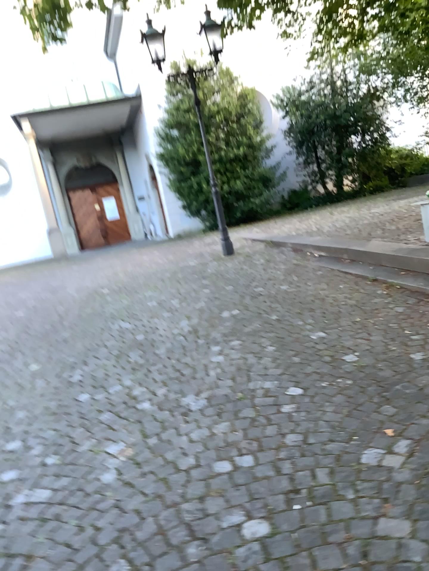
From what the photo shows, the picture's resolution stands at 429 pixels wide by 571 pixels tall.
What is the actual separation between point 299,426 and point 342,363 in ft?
2.48

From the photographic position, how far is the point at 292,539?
1.67 metres

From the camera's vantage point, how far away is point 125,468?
90.3 inches

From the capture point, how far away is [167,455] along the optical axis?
7.66 feet

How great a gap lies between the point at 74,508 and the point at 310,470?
3.40 feet

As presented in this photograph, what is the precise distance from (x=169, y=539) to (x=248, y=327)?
230cm

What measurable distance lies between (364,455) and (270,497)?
455 mm

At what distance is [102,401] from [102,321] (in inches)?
78.2

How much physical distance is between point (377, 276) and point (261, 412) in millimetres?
2607

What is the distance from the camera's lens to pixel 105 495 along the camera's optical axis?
6.97 feet

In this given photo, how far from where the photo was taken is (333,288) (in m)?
4.67

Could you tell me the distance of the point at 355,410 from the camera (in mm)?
2404

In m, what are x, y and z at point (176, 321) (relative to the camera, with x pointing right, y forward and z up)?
(-0.35, 4.49, -0.39)

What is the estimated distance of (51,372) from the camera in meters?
3.79

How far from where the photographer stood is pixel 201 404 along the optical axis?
280cm

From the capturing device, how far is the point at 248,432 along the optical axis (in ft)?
7.86

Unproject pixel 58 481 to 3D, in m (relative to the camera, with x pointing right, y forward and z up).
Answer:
(-0.75, 2.30, -0.97)

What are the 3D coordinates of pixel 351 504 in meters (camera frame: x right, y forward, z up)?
(0.51, 1.77, -0.84)
